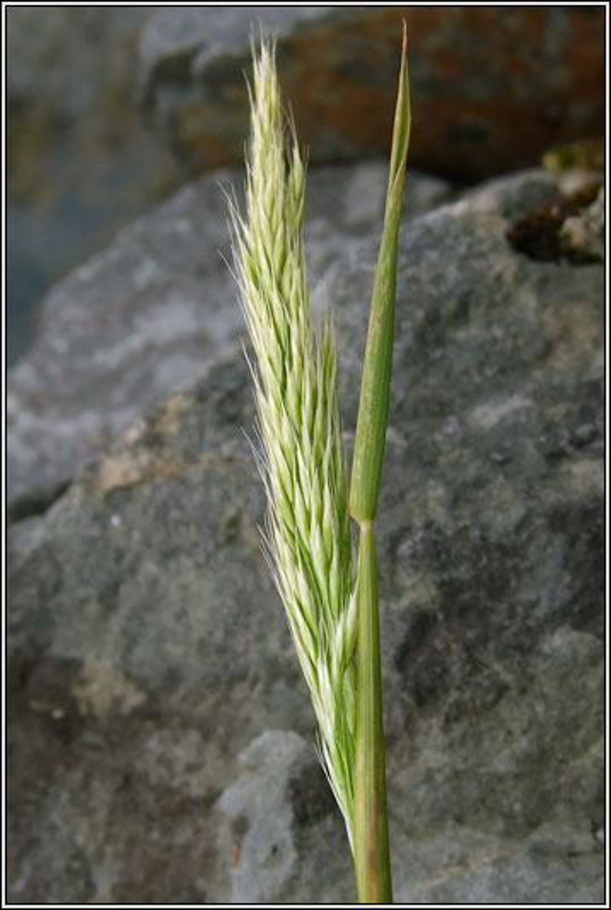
Can I get the width of the green stem, in mm? Tell me briefly.
=> About 3 mm.
What's the z-distance of the grass plant from the camera, in mm? Tell me briefly.
=> The camera is 250 mm from the grass plant.
The green stem is how far from the camera, in mm? Tell me briefly.
=> Looks like 245 mm.
